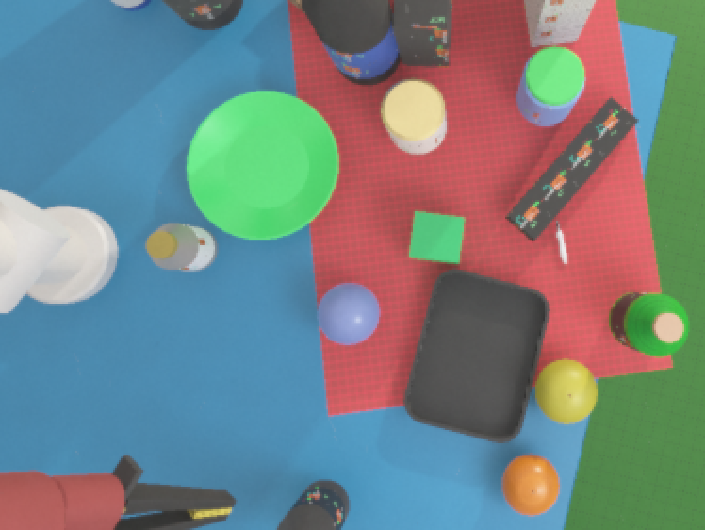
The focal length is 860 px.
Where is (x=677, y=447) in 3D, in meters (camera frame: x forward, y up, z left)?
(1.697, -0.368, -0.646)

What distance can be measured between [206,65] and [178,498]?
616 mm

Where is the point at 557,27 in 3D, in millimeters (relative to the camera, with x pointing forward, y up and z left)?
(990, 284, -243)

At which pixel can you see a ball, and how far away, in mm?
(349, 314), 1021 mm

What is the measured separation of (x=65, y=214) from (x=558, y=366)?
617 mm

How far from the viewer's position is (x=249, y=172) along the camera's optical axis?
1.109 metres

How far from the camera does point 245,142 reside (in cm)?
111.1

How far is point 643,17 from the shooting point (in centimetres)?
171.9

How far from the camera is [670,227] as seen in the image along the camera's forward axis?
5.595ft

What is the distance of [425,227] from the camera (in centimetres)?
101.1

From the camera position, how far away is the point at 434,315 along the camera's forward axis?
107.8 centimetres

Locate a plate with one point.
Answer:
(262, 165)

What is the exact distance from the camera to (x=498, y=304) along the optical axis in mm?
1068

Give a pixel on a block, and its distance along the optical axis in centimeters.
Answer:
(436, 238), 100.9 centimeters

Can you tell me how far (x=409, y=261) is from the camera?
42.76 inches
